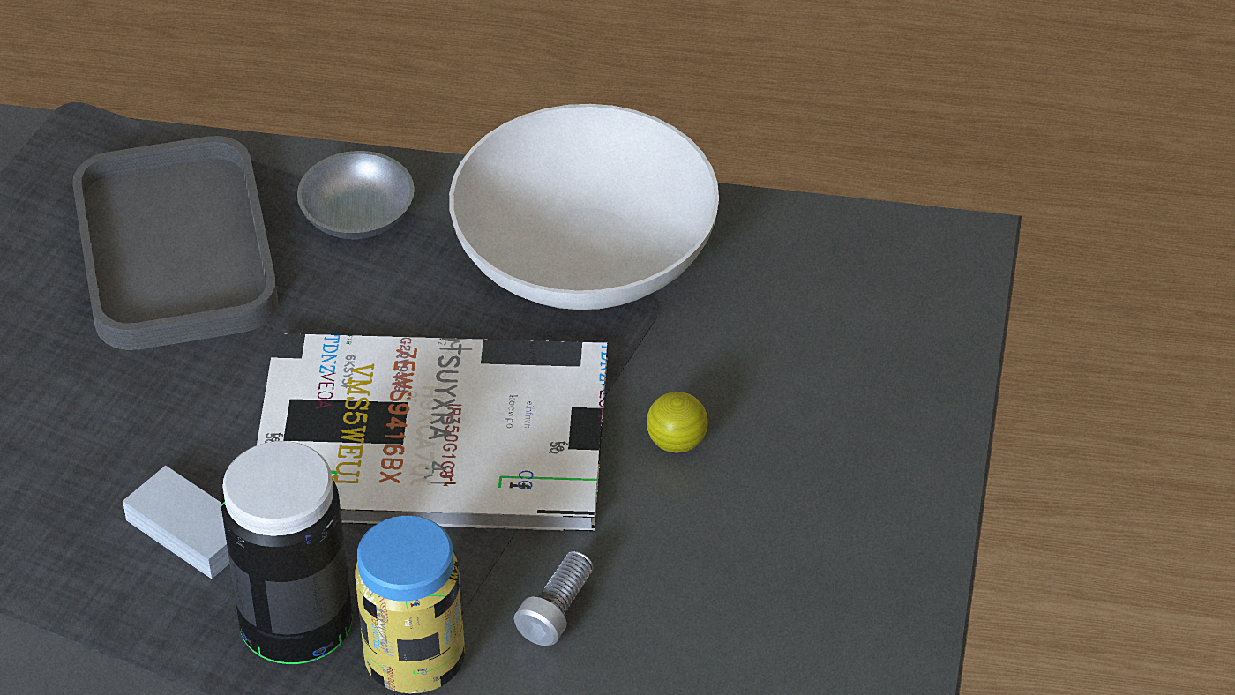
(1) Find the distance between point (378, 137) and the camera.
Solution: 338 centimeters
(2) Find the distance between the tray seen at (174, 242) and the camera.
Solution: 238 centimeters
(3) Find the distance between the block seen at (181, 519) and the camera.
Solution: 219 centimeters
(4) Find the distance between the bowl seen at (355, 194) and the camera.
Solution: 241 centimeters
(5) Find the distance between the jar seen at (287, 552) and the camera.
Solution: 205 centimeters
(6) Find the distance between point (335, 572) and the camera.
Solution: 209 centimeters
